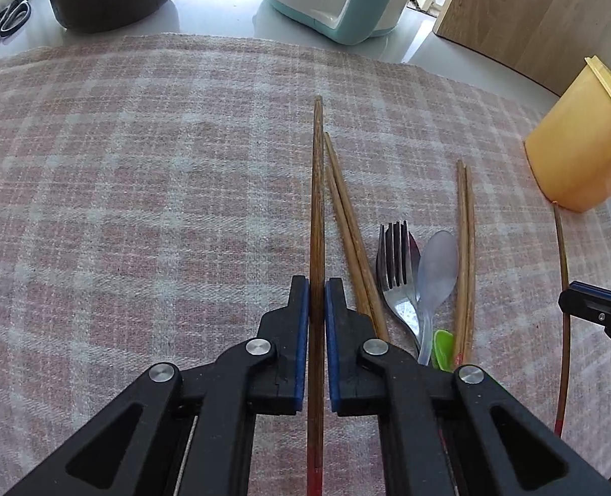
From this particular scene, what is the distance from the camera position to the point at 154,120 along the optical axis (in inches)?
7.18

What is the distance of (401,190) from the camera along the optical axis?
0.21 m

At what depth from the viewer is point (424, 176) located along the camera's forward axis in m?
0.22

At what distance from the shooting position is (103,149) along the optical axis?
0.17 metres

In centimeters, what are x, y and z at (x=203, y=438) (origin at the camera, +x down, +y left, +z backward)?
(4.0, 2.1, -5.2)

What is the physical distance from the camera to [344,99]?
0.23 metres

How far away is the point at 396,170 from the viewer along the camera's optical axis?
8.44 inches

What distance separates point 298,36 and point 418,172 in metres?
0.18

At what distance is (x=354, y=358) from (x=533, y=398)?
0.683 feet

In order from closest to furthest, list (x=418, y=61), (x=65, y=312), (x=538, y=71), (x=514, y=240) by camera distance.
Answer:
(x=65, y=312), (x=514, y=240), (x=418, y=61), (x=538, y=71)

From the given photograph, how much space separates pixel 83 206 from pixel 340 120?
190 millimetres

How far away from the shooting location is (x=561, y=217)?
0.833 feet

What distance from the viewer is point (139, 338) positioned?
139 mm

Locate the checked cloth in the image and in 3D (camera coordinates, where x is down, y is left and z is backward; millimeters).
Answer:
(112, 192), at (-30, 117, -159)

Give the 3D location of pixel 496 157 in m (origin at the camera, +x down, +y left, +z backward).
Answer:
(-0.084, -0.189, -0.254)

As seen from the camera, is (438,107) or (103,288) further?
(438,107)

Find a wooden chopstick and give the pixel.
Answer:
[316, 202]

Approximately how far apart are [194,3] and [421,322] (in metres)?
0.37
